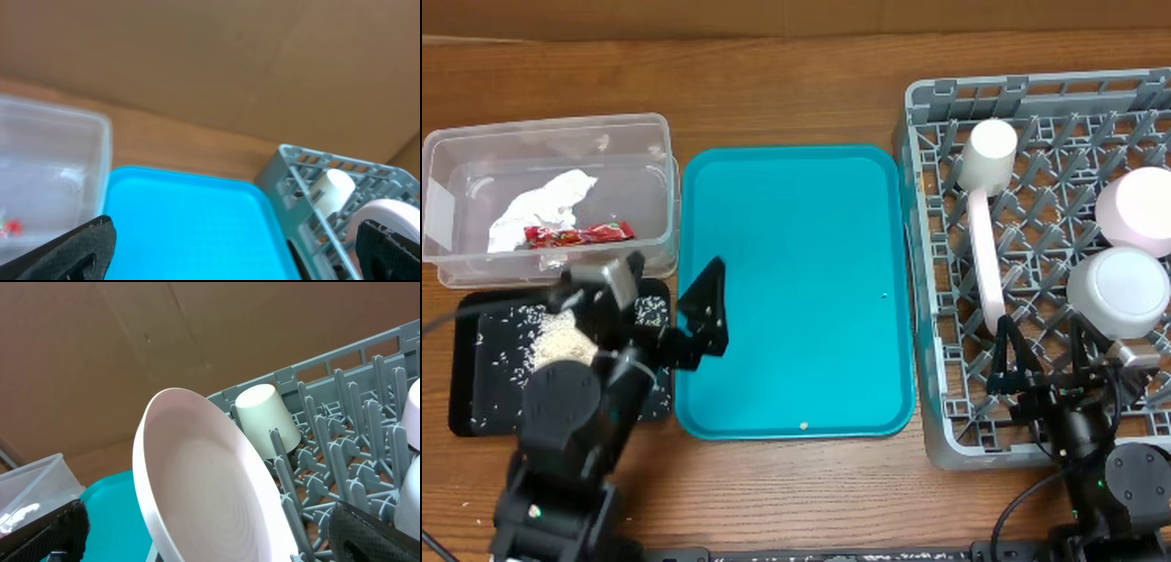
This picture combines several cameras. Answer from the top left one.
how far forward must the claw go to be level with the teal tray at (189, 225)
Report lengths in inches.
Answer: For the fingertips to be even with the teal tray at (189, 225), the arm must advance 8.9 in.
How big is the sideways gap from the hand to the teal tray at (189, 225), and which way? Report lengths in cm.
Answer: Relative to the jaws, the side-to-side position of the teal tray at (189, 225) is 7.4 cm left.
